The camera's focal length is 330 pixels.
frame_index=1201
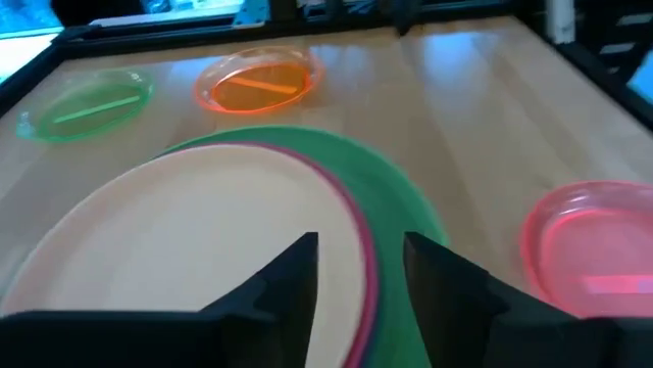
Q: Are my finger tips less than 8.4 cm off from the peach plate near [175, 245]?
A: no
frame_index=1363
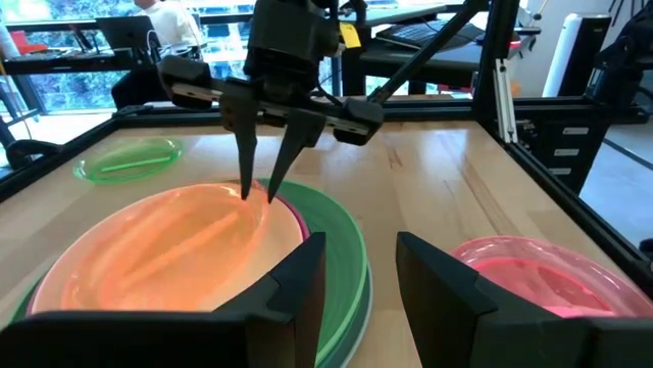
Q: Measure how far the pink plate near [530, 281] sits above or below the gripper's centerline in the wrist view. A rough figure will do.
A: 12 cm down
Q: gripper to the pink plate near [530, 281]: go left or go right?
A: right
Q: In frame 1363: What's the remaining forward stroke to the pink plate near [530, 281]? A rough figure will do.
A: 15 cm
